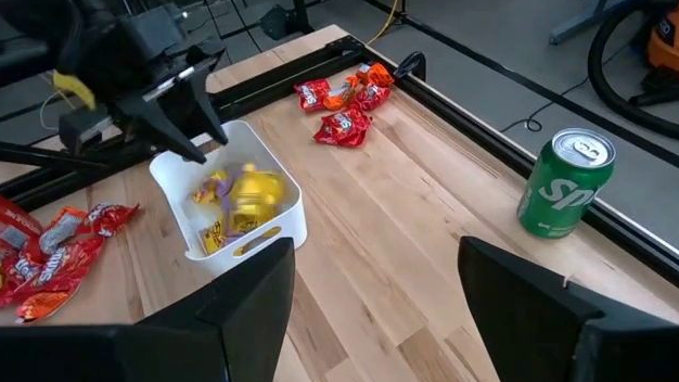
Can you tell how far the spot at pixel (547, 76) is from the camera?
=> 1.988 m
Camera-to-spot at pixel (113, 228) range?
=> 0.489 m
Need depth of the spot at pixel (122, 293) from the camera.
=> 0.435 m
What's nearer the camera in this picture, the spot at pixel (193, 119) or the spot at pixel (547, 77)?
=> the spot at pixel (193, 119)
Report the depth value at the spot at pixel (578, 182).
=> 0.326 m
